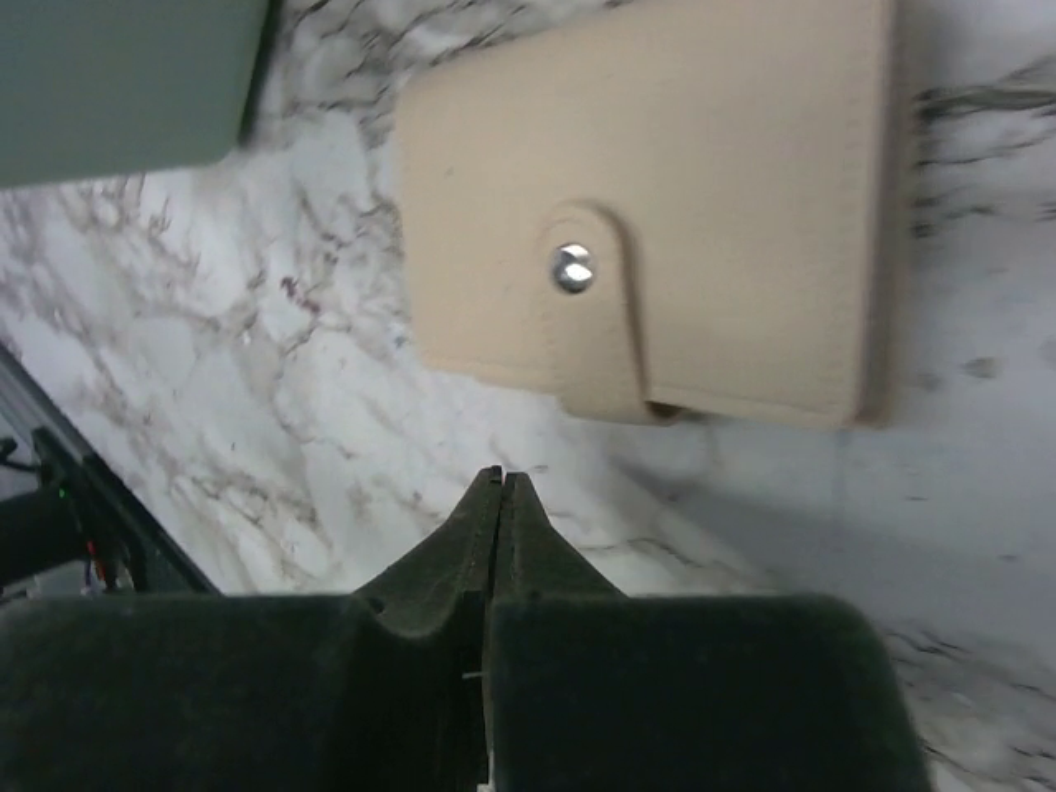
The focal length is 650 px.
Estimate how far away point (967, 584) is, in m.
0.12
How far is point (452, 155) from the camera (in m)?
0.14
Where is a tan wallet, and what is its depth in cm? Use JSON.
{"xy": [654, 205], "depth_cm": 11.5}
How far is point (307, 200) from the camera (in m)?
0.22
